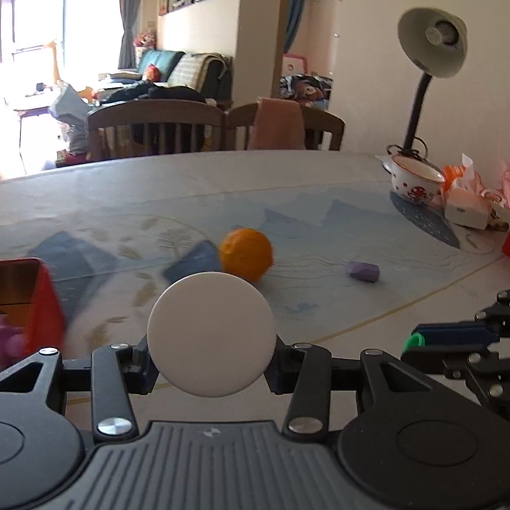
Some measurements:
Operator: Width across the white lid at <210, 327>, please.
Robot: 4.2 centimeters
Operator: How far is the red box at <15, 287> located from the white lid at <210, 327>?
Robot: 24.0 centimeters
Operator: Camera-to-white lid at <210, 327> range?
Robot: 10.4 centimeters
